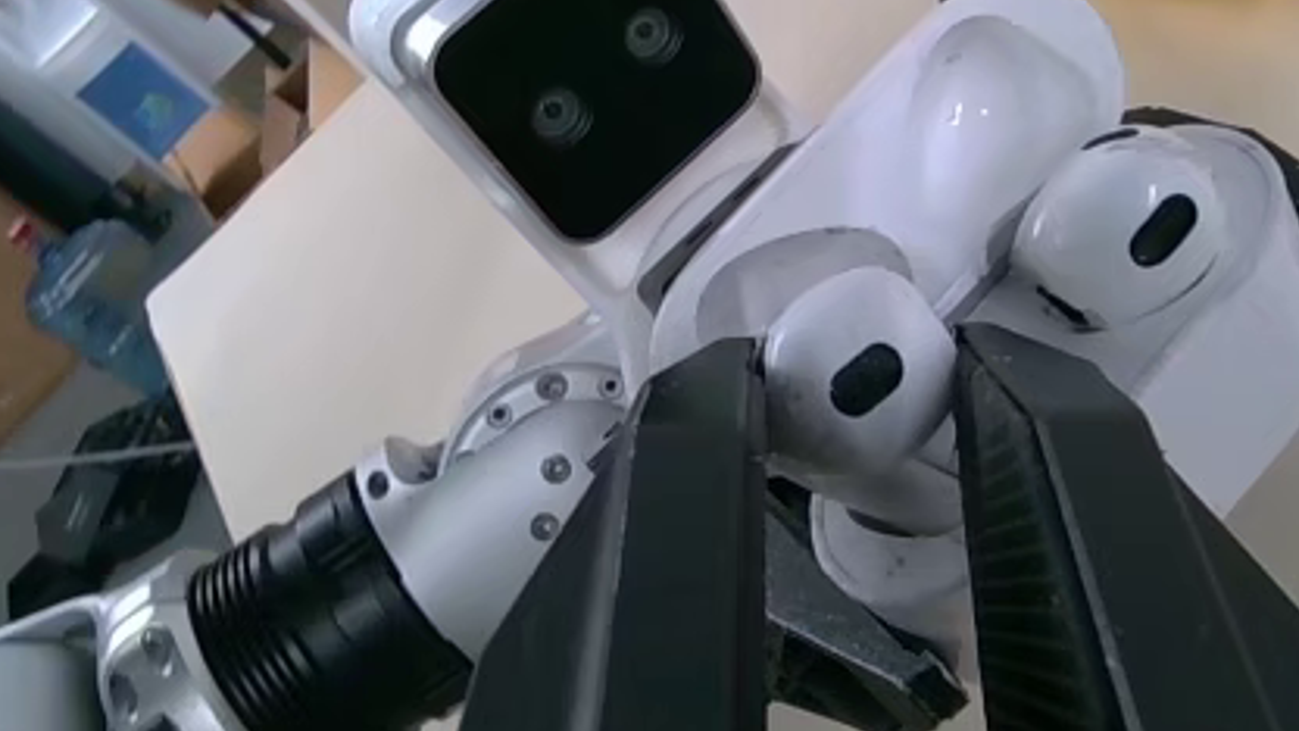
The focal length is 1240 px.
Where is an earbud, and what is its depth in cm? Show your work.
Pixel: (850, 379)
Endpoints: (860, 270), (860, 473)
Span in pixels = 473 - 270 = 203 px
True span ≈ 1.7 cm
Depth = focal length · true span / span in pixels = 1240 · 1.7 / 203 = 10.4 cm
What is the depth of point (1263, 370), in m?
0.12
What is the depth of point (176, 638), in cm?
23.3
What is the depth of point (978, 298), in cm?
11.9
